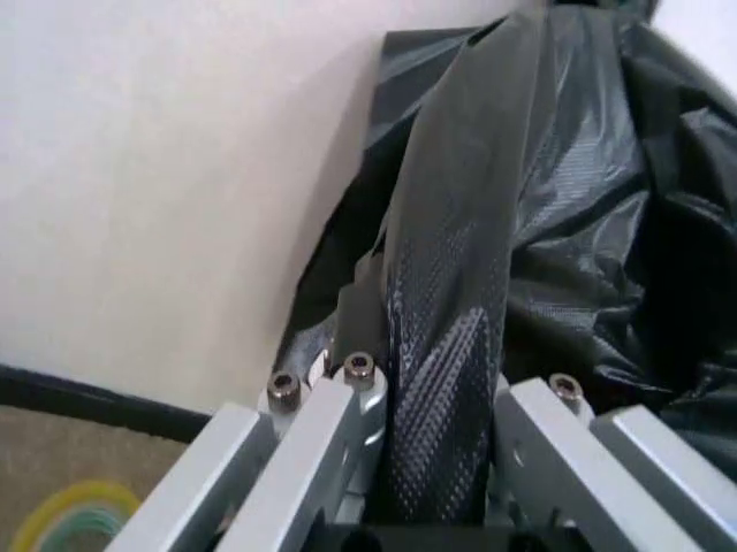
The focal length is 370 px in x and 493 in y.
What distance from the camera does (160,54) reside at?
26.5cm

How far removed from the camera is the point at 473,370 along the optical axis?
88 millimetres

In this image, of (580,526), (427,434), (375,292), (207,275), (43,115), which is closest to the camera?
(580,526)

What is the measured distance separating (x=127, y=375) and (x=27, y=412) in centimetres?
12.1

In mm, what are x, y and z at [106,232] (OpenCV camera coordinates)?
(-232, -31, 328)

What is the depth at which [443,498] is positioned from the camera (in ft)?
0.27

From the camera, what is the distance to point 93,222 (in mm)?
322

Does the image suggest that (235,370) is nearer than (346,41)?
No

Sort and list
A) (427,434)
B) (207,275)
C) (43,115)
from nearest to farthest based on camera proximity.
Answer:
(427,434) < (43,115) < (207,275)

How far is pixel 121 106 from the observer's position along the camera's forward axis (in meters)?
0.28

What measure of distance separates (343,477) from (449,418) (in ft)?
0.09

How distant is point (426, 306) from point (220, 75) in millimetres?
251

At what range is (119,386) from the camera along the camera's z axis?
431 mm

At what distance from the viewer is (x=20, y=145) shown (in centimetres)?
28.0

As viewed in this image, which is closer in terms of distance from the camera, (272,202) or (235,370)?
(272,202)

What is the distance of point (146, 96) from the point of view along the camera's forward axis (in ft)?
0.91

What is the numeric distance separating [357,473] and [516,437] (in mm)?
36

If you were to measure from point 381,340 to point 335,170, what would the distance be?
0.25 m

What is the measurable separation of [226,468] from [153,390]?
441 mm

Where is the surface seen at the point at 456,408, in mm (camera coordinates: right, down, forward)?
(21, 22, 86)

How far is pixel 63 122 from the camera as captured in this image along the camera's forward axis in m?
0.28

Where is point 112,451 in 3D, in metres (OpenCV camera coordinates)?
(-0.314, 0.159, 0.454)

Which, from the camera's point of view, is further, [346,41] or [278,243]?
[278,243]
